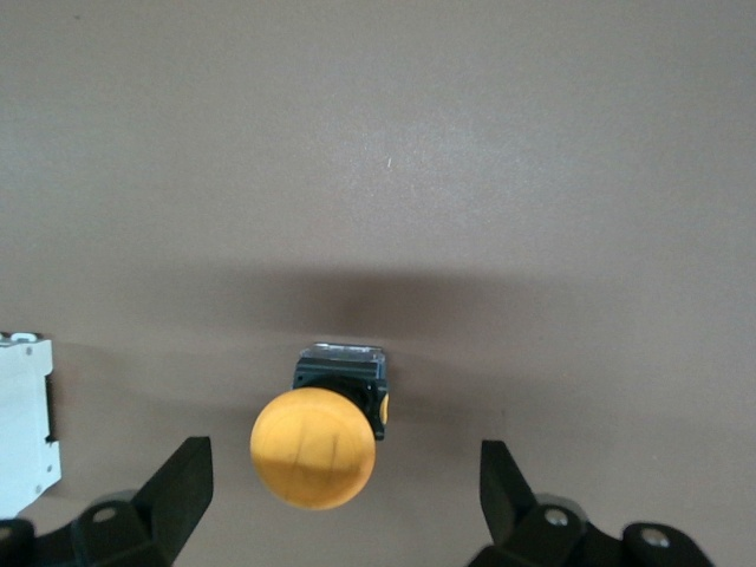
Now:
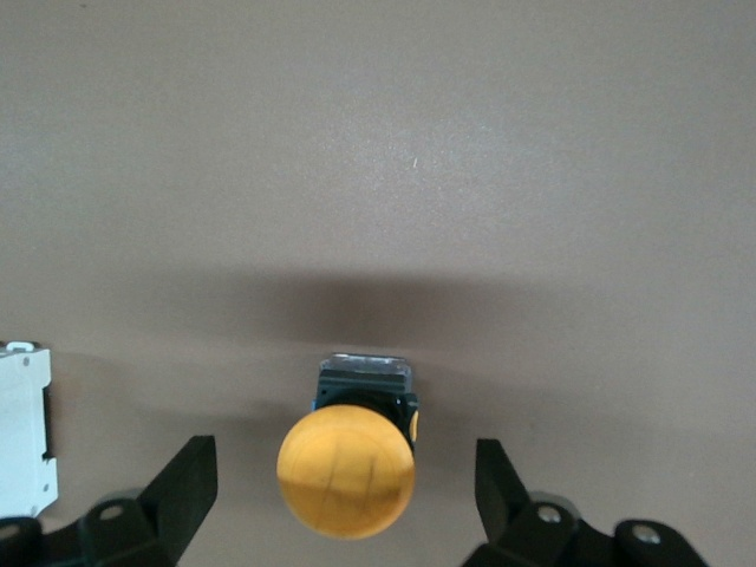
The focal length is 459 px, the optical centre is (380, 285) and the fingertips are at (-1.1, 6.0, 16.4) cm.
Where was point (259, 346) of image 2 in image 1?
[246, 337]
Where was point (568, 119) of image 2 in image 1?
[534, 120]
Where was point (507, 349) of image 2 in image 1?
[478, 338]
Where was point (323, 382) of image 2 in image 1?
[300, 368]
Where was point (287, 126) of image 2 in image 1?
[269, 129]
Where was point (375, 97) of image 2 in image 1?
[350, 100]
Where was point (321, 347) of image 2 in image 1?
[304, 338]
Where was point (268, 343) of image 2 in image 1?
[255, 333]
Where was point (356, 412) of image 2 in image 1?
[321, 394]
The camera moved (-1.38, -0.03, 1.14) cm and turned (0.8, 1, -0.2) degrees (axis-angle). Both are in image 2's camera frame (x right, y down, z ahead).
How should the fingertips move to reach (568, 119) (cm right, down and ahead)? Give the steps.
Match in image 1: (534, 120)
Lens distortion: small
Corrected for the turn = (534, 120) rotated by (-0.8, -1, 0.2) degrees = (525, 129)
Shift in x = 525 - 568 = -43 px
Pixels from centre = 525 - 380 = 145 px
Depth = (focal length * move right - pixels from centre * move ahead) / shift = (459 * (-1.38) - 145 * 1.14) / (-43) = (-633.42 - 165.3) / (-43) = -798.72 / (-43) = 18.6 cm
Right of the camera = (x - centre x) * depth / focal length = (568 - 380) * 18.6 / 459 = 7.6 cm
Down from the camera = (y - centre y) * depth / focal length = (119 - 285) * 18.6 / 459 = -6.7 cm
From the fingertips = (right, down, depth) - fingertips = (7.6, -6.7, 18.6) - (-1.1, 6.0, 16.4) = (8.7, -12.7, 2.2) cm
Between the fingers? no
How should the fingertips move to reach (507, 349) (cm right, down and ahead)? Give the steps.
Match in image 1: (478, 338)
Lens distortion: small
Corrected for the turn = (478, 338) rotated by (-0.8, -1, 0.2) degrees = (470, 345)
Shift in x = 470 - 507 = -37 px
Pixels from centre = 470 - 380 = 90 px
Depth = (focal length * move right - pixels from centre * move ahead) / shift = (459 * (-1.38) - 90 * 1.14) / (-37) = (-633.42 - 102.6) / (-37) = -736.02 / (-37) = 19.9 cm
Right of the camera = (x - centre x) * depth / focal length = (507 - 380) * 19.9 / 459 = 5.5 cm
Down from the camera = (y - centre y) * depth / focal length = (349 - 285) * 19.9 / 459 = 2.8 cm
From the fingertips = (right, down, depth) - fingertips = (5.5, 2.8, 19.9) - (-1.1, 6.0, 16.4) = (6.6, -3.2, 3.5) cm
Between the fingers? no
